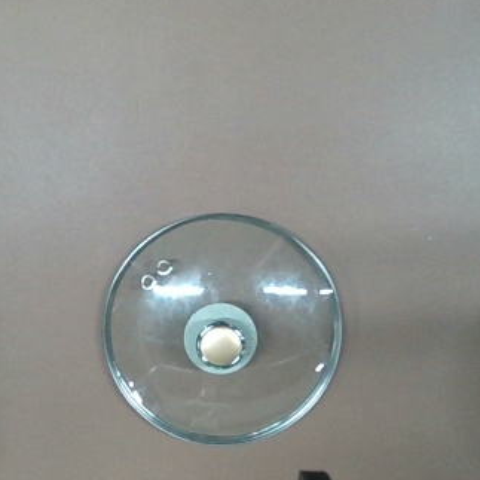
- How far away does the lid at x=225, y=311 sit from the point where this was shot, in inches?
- It's roughly 21.7 in from the lens.
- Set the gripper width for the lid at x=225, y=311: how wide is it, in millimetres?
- Approximately 239 mm.
